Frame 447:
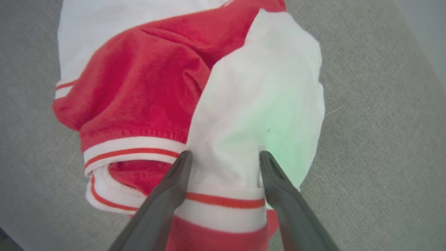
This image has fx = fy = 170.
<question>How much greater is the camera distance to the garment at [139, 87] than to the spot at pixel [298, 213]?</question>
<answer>1.4 inches</answer>
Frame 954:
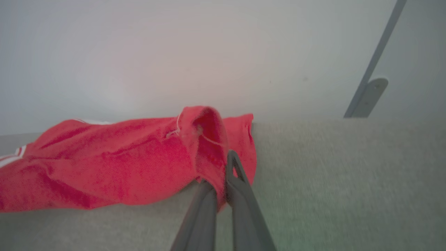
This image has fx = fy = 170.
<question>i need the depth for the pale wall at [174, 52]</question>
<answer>11.0 inches</answer>
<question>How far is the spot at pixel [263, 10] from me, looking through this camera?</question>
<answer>8.9 inches</answer>
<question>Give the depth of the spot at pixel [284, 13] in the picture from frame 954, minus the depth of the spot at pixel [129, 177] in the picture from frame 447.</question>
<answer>4.8 inches</answer>
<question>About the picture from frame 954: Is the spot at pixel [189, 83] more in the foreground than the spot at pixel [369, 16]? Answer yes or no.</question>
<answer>No</answer>
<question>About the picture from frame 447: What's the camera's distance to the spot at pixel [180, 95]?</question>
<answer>4.2 inches</answer>
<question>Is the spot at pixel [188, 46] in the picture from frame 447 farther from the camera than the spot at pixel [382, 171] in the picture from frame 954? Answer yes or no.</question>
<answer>No</answer>
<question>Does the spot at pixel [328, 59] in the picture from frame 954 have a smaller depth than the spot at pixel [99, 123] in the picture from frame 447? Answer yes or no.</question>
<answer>No</answer>
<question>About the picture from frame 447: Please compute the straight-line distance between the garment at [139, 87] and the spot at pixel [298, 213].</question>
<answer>4.0 inches</answer>
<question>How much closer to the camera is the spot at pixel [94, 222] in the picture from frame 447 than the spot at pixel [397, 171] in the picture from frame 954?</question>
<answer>1.5 inches</answer>
